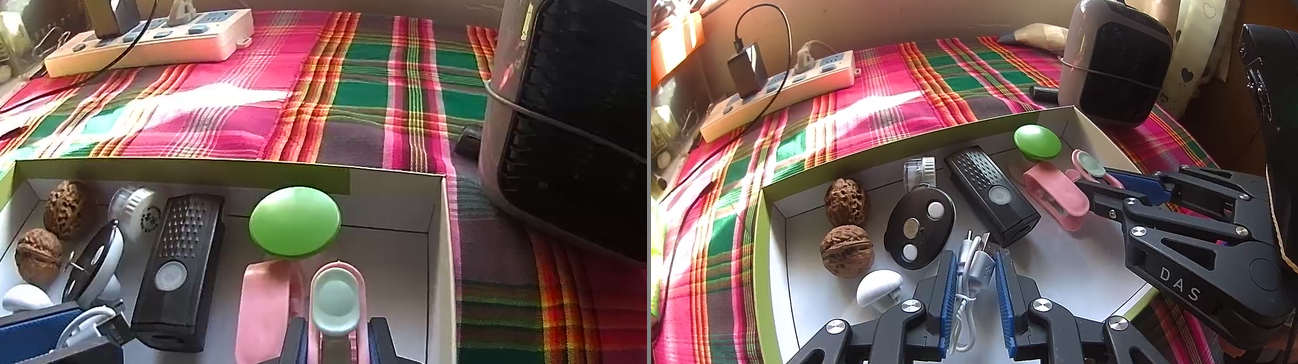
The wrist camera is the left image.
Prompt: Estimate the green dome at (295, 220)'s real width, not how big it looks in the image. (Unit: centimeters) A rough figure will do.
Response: 3 cm

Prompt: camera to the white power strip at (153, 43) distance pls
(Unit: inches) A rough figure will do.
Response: 12 in

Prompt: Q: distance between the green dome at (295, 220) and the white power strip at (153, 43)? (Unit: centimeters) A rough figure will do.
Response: 28 cm

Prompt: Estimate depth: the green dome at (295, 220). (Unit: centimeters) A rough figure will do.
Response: 14 cm

